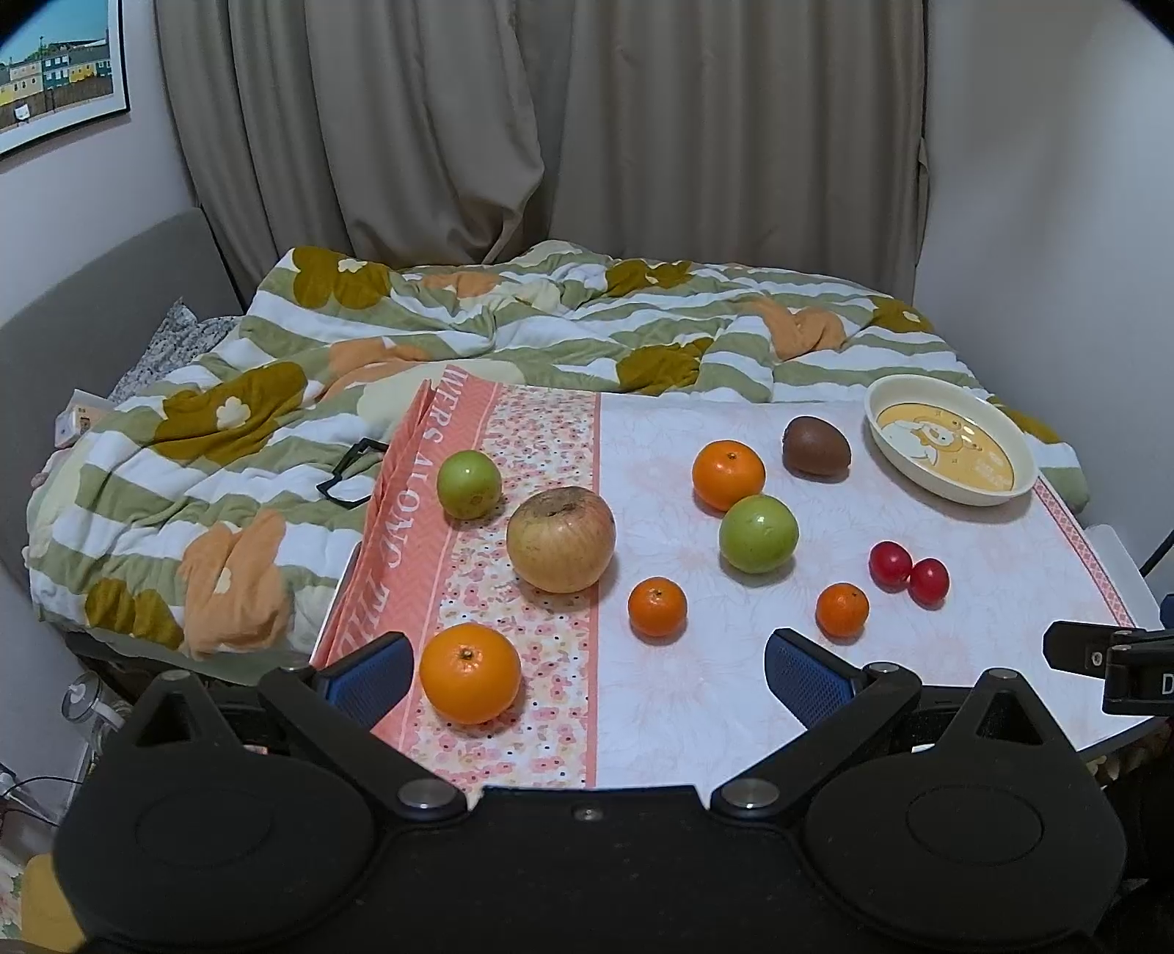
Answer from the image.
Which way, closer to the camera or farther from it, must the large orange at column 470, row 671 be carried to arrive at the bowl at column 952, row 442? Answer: farther
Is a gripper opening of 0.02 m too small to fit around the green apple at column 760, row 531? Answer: yes
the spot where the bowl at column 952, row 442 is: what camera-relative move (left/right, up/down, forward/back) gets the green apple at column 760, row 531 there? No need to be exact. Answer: right: 0.27 m / up: 0.09 m / forward: 0.13 m
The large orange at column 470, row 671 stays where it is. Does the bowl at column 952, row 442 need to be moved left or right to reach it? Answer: left
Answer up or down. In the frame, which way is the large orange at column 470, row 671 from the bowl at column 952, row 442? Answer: down
